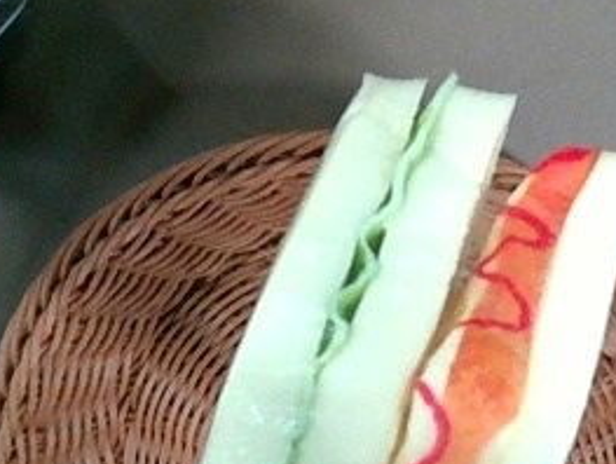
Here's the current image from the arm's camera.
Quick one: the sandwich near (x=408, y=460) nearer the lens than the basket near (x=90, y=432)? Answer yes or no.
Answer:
Yes.
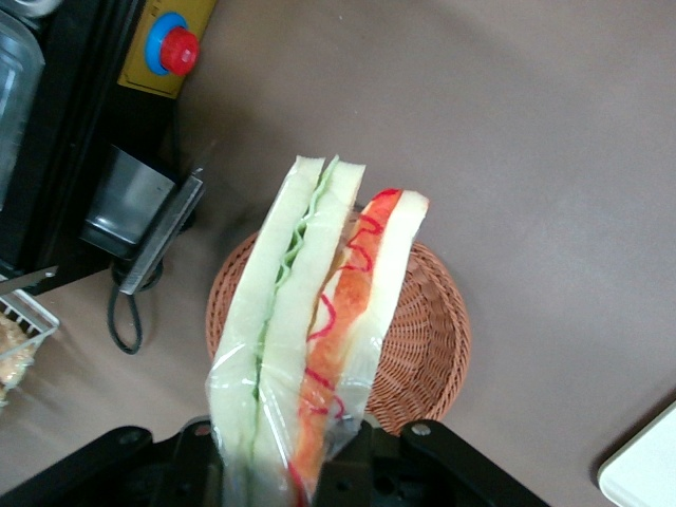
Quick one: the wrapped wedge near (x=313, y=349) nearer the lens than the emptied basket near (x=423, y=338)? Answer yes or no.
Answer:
Yes.
